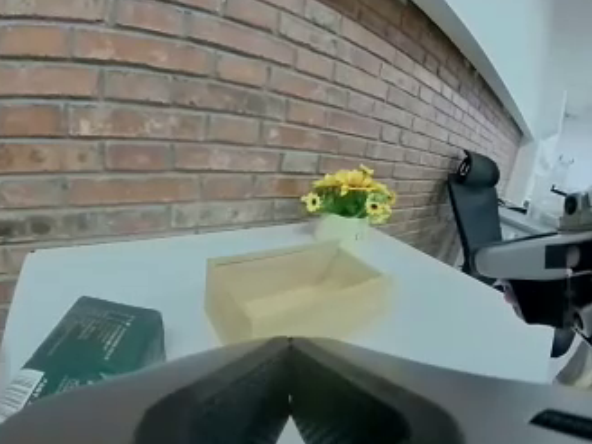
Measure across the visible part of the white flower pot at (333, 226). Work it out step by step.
Real size ≈ 11.2 cm
Edges: (316, 226), (367, 230)
Apparent size = √((367 - 316)² + (230 - 226)²) = 51 px
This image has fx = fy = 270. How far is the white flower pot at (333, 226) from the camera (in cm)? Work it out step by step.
Depth = focal length · real size / apparent size = 270 · 11.2 / 51 = 59.3 cm
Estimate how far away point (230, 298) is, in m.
0.260
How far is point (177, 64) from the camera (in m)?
0.418
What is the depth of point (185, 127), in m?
0.464
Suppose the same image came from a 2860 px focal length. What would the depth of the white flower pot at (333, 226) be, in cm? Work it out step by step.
Depth = focal length · real size / apparent size = 2860 · 11.2 / 51 = 628.1 cm
